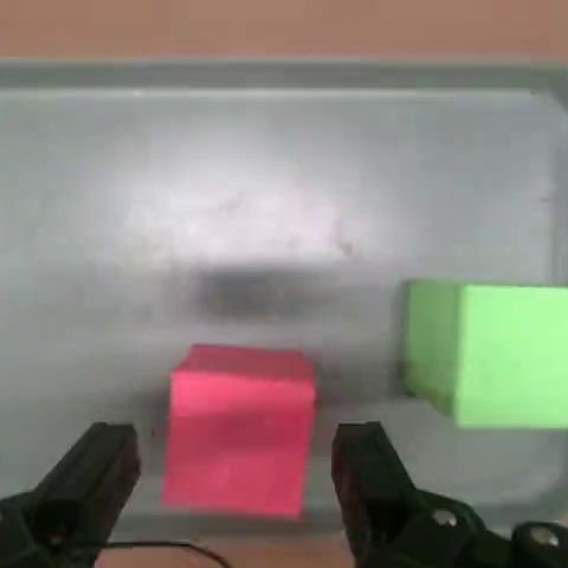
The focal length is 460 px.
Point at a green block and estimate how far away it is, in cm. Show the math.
Pixel: (501, 350)
Edges: (499, 428), (505, 285)
Span in pixels = √((505 - 499)² + (428 - 285)²) = 143 px
Physical span ≈ 6.3 cm
Distance from the camera = focal length × physical span / span in pixels = 460 × 6.3 / 143 = 20.3 cm
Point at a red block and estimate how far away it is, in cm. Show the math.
Pixel: (239, 427)
Edges: (169, 425), (310, 435)
Span in pixels = √((310 - 169)² + (435 - 425)²) = 141 px
Physical span ≈ 6.0 cm
Distance from the camera = focal length × physical span / span in pixels = 460 × 6.0 / 141 = 19.6 cm
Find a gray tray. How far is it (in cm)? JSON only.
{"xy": [241, 178], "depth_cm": 24.9}
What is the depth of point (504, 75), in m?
0.24
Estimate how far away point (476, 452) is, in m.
0.27
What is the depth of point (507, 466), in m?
0.27
